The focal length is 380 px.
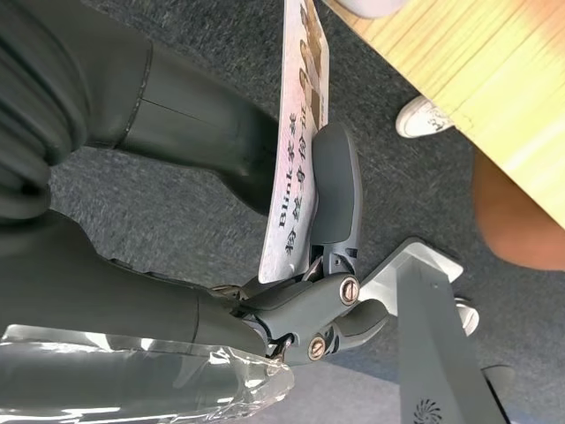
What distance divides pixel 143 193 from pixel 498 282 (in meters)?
1.315

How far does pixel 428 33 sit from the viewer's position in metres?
0.179

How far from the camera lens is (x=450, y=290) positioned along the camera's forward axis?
4.167 ft

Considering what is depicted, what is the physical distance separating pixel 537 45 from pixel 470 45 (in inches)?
1.39

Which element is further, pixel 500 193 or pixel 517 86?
pixel 500 193

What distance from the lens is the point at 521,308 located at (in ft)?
5.057

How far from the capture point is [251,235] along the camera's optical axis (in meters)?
1.183

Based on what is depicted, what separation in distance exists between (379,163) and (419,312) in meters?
0.457

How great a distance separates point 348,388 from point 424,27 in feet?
6.164

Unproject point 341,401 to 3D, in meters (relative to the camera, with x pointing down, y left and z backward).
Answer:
(0.943, -0.294, -1.856)

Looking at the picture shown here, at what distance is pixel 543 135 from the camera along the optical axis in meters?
0.211

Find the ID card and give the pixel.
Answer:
(296, 149)

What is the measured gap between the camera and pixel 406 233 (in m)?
1.228

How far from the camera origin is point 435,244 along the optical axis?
1.269 m

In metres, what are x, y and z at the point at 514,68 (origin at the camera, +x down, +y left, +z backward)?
(-0.075, -0.121, -0.188)

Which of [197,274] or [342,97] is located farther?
[197,274]

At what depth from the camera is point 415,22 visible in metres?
0.176
